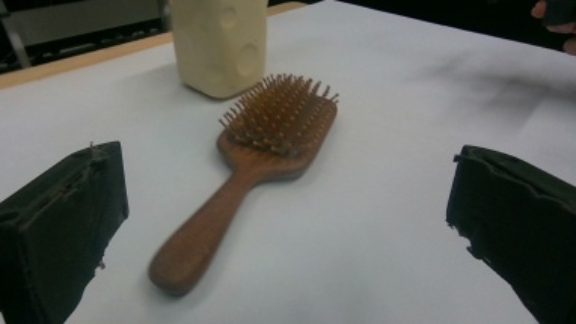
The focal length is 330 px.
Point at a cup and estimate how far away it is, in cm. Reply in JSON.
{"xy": [219, 33], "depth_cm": 30.9}
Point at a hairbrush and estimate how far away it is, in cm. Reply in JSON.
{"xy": [254, 158], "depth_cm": 25.0}
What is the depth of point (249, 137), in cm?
26.0
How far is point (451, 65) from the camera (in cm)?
45.1
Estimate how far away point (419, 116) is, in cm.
34.0
